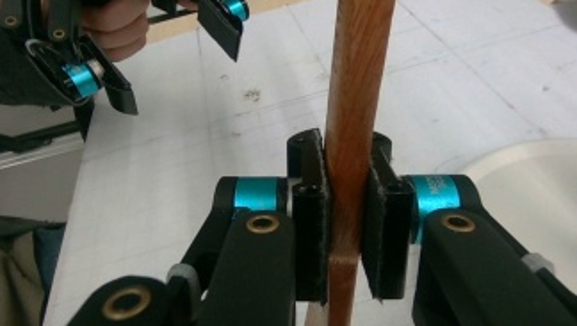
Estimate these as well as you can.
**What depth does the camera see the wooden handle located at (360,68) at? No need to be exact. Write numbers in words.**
eight centimetres

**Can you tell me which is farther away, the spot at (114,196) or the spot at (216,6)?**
the spot at (114,196)

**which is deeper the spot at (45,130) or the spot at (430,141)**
the spot at (45,130)

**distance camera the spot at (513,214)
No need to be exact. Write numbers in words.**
twenty-four centimetres

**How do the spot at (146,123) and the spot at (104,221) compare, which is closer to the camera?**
the spot at (104,221)

